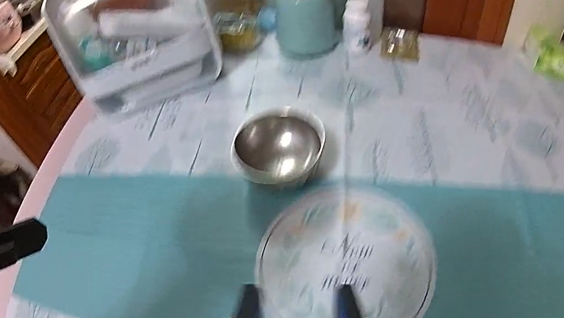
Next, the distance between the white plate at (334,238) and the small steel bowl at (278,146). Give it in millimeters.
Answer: 137 millimetres
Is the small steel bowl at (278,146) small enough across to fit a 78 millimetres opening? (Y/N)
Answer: N
